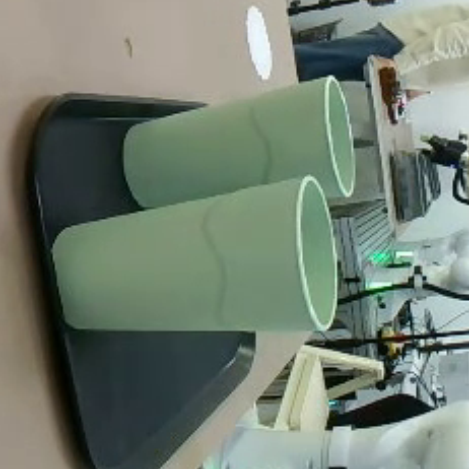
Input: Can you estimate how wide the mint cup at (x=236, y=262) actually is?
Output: Probably around 6.9 centimetres.
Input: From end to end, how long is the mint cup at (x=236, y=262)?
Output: 16.1 centimetres.
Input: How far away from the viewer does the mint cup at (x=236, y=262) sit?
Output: Maybe 36.8 centimetres.
